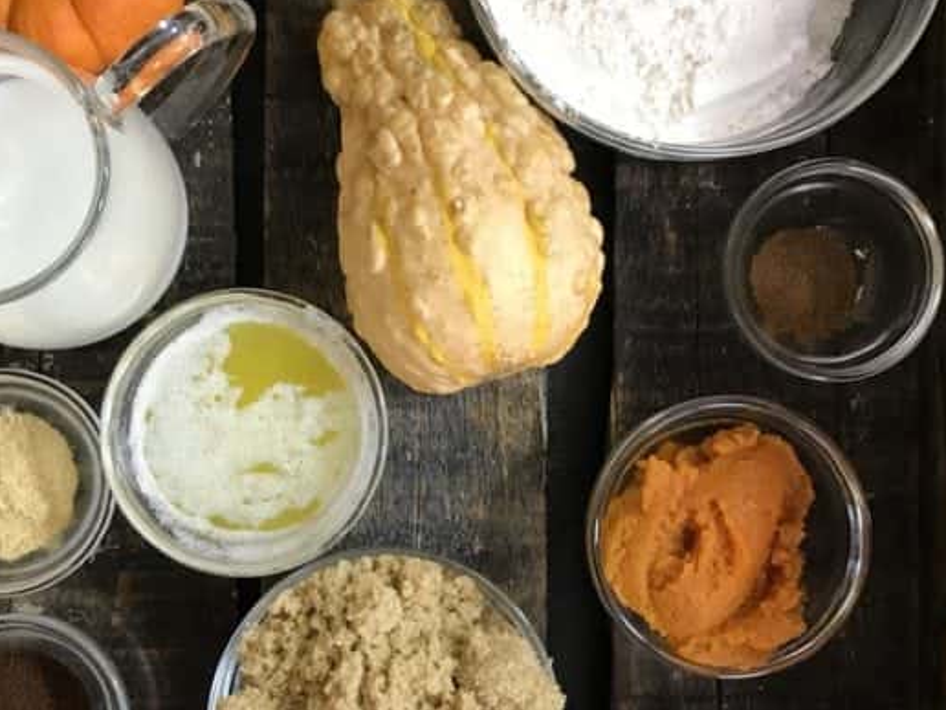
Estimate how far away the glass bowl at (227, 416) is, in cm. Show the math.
Edges: (100, 434), (390, 434)
Real span ~ 9.1 cm
Span in the image = 390 - 100 = 290 px
Focal length ~ 1370 px
Distance = focal length * real span / span in the image = 1370 * 9.1 / 290 = 43.0 cm
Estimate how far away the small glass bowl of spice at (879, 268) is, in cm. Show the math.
Edges: (833, 158), (833, 384)
Real span ~ 7.2 cm
Span in the image = 384 - 158 = 226 px
Distance = focal length * real span / span in the image = 1370 * 7.2 / 226 = 43.6 cm
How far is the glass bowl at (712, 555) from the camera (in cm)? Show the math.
Edges: (588, 538), (870, 538)
Real span ~ 9.0 cm
Span in the image = 870 - 588 = 282 px
Distance = focal length * real span / span in the image = 1370 * 9.0 / 282 = 43.7 cm
